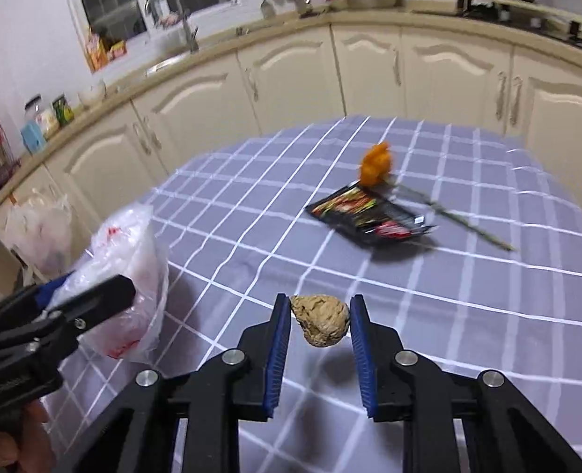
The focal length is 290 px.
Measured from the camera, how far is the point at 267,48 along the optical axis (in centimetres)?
97.4

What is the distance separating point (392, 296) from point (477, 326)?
0.056m

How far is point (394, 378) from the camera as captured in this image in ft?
0.235

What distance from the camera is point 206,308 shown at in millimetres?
195

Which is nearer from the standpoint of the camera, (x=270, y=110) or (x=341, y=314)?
(x=341, y=314)

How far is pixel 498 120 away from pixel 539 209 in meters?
0.651

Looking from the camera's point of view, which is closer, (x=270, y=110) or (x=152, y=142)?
(x=152, y=142)

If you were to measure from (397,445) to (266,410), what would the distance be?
0.283ft

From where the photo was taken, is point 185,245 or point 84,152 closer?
point 185,245

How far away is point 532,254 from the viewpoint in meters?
0.146

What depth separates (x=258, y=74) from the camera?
1.023 metres

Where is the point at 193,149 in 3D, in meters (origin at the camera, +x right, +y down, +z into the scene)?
(-0.398, -0.346, 1.084)

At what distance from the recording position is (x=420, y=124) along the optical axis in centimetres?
29.1

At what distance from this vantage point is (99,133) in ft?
2.804

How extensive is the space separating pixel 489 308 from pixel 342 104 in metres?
1.327

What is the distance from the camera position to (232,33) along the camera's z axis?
1278 millimetres

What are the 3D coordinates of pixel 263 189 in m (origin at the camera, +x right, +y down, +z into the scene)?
(-0.027, -0.045, 0.276)

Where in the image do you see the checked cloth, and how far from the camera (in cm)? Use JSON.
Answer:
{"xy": [482, 318], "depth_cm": 13.4}
